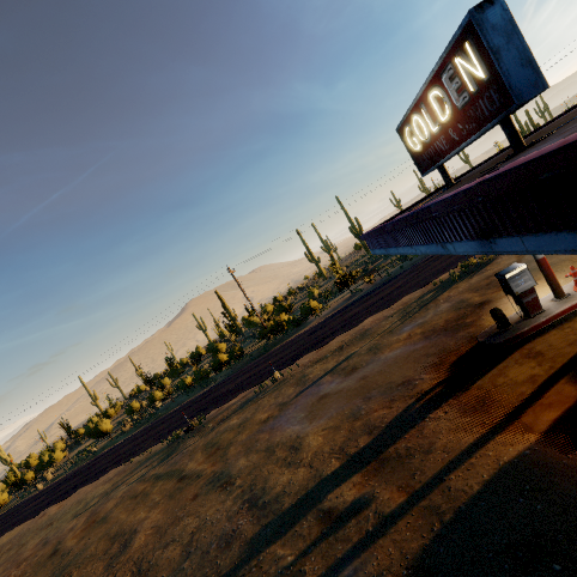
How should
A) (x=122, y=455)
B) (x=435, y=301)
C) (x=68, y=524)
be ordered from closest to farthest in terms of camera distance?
(x=435, y=301), (x=68, y=524), (x=122, y=455)

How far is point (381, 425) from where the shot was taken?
1056 cm

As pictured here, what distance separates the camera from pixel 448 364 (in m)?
11.8

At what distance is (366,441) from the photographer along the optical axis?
10.2m

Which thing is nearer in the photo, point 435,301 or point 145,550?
point 145,550

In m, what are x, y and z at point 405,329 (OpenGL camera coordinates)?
(5.24, -1.91, -16.98)

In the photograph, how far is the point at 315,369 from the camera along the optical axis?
19340 millimetres

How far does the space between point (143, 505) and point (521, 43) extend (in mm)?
18861

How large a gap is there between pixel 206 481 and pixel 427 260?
21.7 metres

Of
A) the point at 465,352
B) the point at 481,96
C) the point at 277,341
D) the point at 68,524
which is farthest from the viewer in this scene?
the point at 277,341

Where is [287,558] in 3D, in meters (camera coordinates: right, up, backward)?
(-0.01, -5.67, -7.74)

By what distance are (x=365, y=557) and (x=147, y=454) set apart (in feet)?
66.7

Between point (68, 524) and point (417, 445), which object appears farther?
point (68, 524)

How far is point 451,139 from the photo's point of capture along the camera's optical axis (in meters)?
8.33

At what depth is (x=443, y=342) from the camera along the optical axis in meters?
13.5

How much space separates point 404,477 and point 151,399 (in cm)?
4220

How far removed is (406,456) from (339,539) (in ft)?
7.80

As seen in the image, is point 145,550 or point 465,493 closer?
point 465,493

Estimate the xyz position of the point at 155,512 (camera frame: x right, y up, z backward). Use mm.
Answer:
(-5096, -8633, -14324)

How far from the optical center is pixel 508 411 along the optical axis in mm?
8132

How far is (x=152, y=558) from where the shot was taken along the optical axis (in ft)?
36.6

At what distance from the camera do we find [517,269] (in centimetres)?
1085

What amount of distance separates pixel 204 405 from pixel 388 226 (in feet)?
74.6
